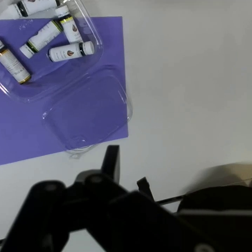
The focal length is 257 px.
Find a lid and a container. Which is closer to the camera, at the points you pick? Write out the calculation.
Lid: at (87, 110), depth ≈ 54.0 cm
Container: at (24, 93), depth ≈ 47.5 cm
Compare the depths: 47.5 < 54.0
Closer: container
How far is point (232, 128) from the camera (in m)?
0.76
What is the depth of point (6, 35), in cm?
43.0
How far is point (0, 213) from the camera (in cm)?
53.9
